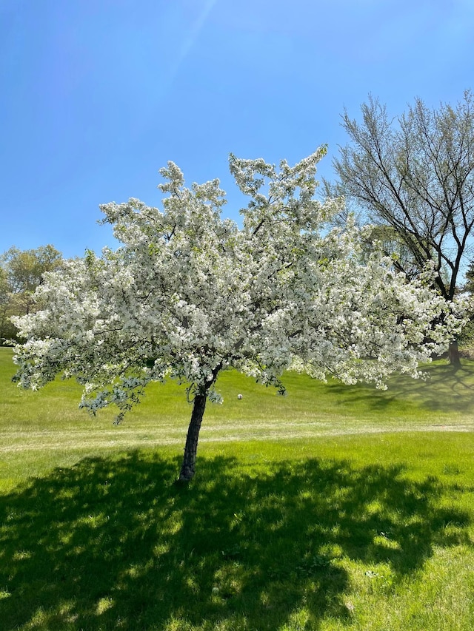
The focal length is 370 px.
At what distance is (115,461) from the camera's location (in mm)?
14430

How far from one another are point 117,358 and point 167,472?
4.66 meters

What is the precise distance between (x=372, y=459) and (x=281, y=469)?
3304 millimetres

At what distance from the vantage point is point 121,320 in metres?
9.31

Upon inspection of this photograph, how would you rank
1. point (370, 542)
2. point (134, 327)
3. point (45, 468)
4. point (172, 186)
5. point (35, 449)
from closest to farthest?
point (370, 542) → point (134, 327) → point (172, 186) → point (45, 468) → point (35, 449)

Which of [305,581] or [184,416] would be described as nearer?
[305,581]

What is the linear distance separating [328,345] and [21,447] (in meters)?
17.2

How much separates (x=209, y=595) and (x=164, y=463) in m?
7.60

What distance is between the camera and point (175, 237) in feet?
33.6

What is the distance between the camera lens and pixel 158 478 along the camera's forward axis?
1199 cm

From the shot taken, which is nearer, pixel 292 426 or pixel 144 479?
pixel 144 479

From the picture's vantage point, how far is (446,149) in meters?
34.3

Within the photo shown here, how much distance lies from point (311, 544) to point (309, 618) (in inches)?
86.1

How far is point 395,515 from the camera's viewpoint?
28.1 feet

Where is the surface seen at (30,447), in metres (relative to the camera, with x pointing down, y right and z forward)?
(6.57, -10.29, 18.50)

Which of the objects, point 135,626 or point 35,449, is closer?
point 135,626

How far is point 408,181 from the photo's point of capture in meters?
36.3

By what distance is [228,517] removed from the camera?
909 centimetres

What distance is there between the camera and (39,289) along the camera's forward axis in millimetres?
10469

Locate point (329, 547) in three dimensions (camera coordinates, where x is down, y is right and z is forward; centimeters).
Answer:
(466, 185, 743)

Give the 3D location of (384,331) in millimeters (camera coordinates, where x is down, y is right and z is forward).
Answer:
(454, 4310, 10820)

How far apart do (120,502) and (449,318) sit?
1112 cm

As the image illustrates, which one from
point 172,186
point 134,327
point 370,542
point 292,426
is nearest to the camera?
point 370,542
